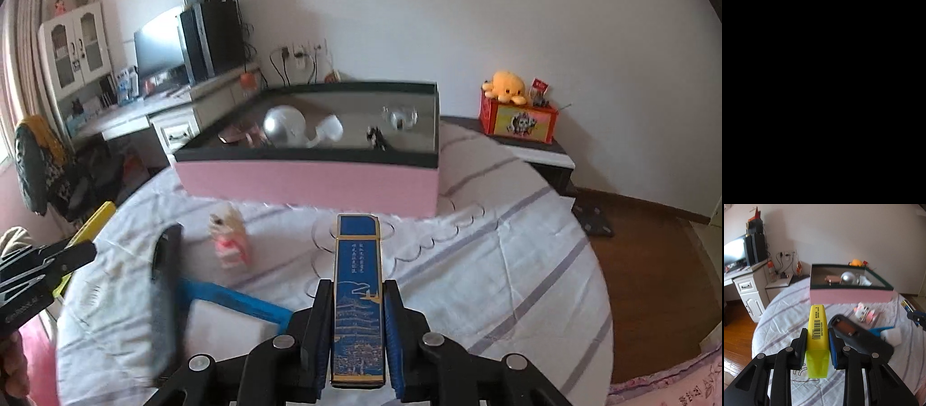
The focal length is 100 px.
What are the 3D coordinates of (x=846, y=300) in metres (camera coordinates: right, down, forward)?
(0.062, -0.012, 0.270)

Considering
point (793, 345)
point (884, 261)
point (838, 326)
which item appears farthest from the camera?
point (884, 261)

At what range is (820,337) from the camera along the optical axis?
101 millimetres

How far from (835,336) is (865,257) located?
152.4cm

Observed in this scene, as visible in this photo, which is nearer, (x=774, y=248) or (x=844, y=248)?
(x=774, y=248)

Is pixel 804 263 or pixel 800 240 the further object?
pixel 804 263

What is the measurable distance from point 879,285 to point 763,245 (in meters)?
1.274

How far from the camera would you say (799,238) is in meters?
0.993

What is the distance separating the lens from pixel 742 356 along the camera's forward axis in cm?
65.2

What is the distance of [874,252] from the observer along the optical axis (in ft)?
4.005

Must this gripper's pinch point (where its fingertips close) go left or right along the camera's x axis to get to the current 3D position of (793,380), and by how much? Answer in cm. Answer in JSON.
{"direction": "left", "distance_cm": 3.4}

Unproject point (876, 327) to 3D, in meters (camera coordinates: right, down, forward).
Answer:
(0.124, 0.054, 0.202)

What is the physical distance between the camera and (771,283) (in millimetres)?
1000

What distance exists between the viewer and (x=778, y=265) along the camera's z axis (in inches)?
45.02

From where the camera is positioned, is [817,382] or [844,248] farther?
[844,248]

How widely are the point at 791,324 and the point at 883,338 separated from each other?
7.78 inches

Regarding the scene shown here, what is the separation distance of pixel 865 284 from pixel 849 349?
0.265 meters

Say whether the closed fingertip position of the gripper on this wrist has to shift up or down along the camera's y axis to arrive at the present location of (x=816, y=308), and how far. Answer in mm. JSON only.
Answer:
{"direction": "up", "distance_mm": 31}

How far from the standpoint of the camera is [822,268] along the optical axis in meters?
0.425

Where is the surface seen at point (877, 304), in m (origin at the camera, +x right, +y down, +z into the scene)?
(0.170, -0.001, 0.276)

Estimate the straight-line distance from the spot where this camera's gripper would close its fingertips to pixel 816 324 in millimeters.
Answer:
19

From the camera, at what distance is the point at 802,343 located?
0.082 meters

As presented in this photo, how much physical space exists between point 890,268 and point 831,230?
1.273 meters

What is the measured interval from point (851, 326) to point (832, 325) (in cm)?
3.9

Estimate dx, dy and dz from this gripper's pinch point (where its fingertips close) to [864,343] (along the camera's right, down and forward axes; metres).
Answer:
(0.084, 0.032, 0.023)

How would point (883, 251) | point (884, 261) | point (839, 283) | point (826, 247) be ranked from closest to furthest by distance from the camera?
point (839, 283) < point (826, 247) < point (883, 251) < point (884, 261)

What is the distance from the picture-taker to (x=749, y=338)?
84.5 centimetres
